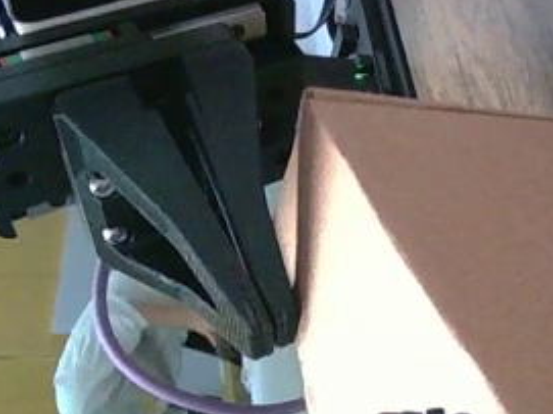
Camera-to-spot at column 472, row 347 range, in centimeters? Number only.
10.9
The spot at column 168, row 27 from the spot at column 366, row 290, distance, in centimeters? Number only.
11.7
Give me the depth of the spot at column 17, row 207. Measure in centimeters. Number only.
25.2
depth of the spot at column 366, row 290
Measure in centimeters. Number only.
15.7
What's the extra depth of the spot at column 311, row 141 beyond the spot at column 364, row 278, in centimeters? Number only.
4.2
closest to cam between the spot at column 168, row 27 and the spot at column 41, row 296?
spot at column 168, row 27
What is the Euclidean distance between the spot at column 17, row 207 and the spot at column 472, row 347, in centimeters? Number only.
17.7
